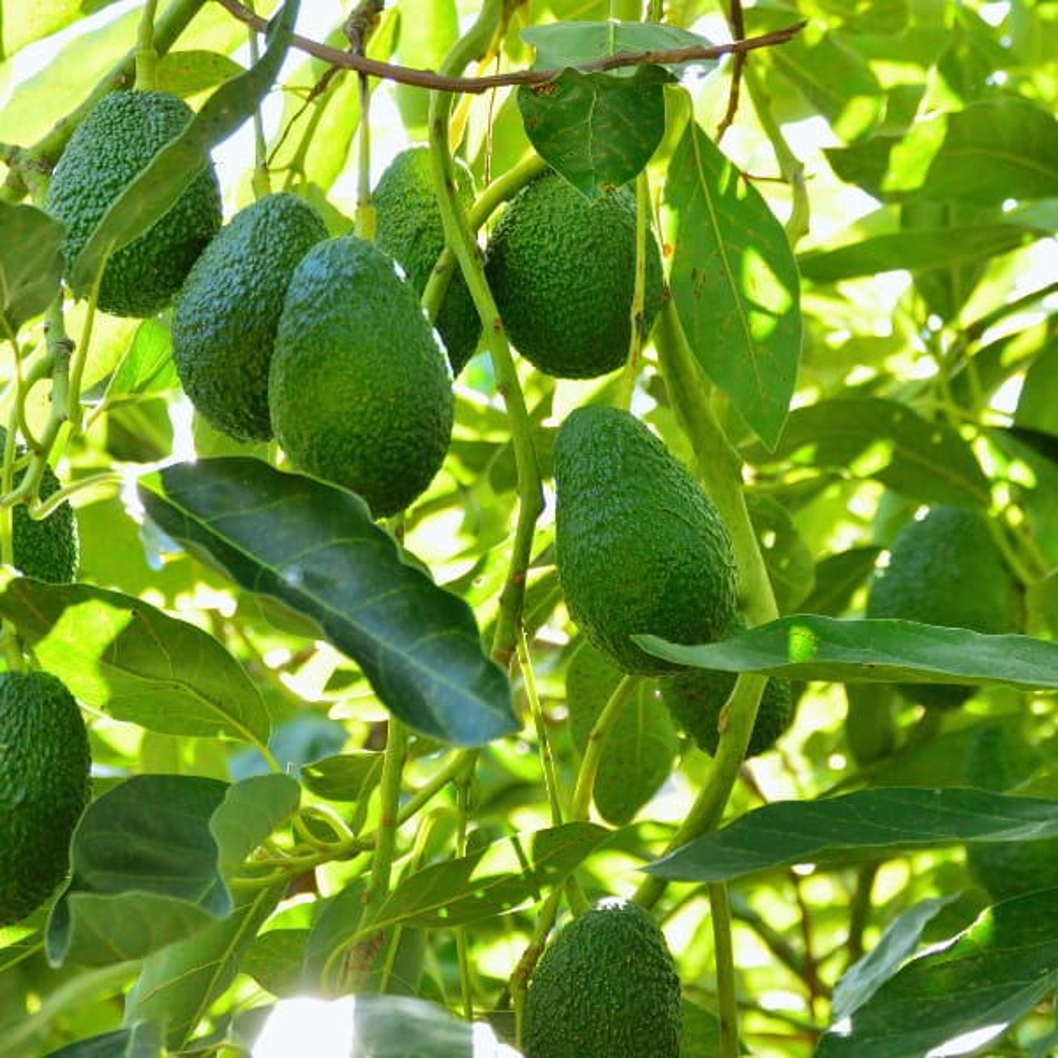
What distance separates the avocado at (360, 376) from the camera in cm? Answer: Somewhere near 97.8 centimetres.
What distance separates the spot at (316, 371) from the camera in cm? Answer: Somewhere near 98.3 centimetres.
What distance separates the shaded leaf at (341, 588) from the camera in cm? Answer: Somewhere near 91.8 centimetres.
